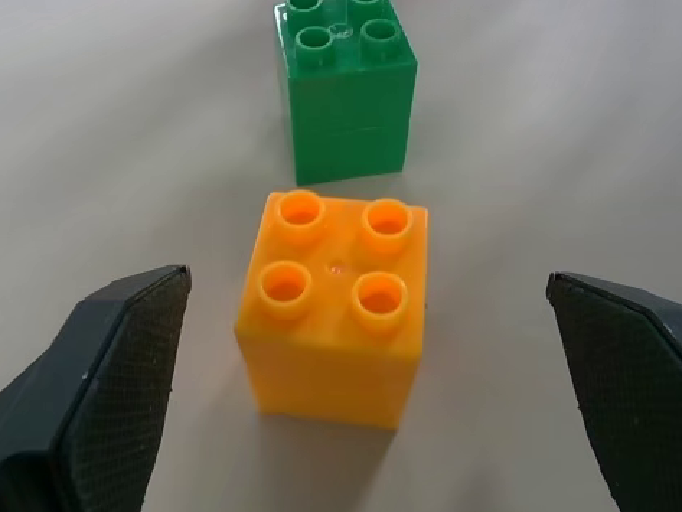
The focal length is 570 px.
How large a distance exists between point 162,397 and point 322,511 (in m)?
0.046

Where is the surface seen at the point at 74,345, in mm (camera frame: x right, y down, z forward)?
(-32, 11, 68)

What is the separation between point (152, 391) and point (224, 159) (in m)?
0.106

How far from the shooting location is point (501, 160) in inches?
6.74

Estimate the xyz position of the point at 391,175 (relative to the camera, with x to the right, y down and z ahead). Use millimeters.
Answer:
(15, -24, 170)

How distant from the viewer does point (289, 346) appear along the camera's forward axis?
0.101 meters

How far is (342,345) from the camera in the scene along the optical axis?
99 mm

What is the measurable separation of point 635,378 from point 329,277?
53mm

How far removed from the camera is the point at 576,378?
0.308ft

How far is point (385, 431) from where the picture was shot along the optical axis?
122 mm

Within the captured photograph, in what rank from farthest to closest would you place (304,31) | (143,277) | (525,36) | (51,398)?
(525,36), (304,31), (143,277), (51,398)

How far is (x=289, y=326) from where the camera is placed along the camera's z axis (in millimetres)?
101

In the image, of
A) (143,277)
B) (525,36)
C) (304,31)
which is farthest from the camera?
(525,36)

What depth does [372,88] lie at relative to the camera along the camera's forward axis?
14.8 cm

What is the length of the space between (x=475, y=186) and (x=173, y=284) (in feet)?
0.336

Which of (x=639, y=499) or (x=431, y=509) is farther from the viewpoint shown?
(x=431, y=509)

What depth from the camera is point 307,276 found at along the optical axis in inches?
4.08

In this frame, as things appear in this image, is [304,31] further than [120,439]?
Yes

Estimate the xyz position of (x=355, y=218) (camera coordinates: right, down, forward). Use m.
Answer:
(0.003, -0.008, 0.114)

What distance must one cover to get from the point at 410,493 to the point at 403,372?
3.0 cm

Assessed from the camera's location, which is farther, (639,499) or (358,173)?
(358,173)

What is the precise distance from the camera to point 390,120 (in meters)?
0.156

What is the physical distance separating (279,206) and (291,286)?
1.8 centimetres
